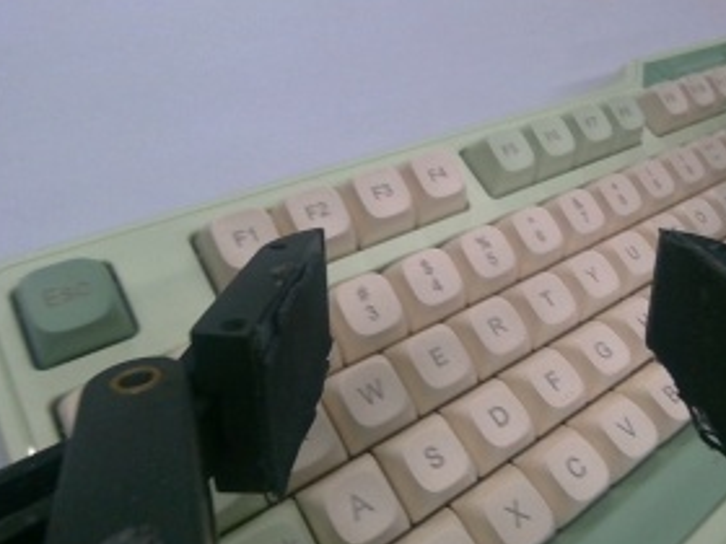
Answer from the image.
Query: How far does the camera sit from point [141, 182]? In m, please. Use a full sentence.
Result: By my estimate, point [141, 182] is 0.189 metres from the camera.
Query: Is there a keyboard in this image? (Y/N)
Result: Y
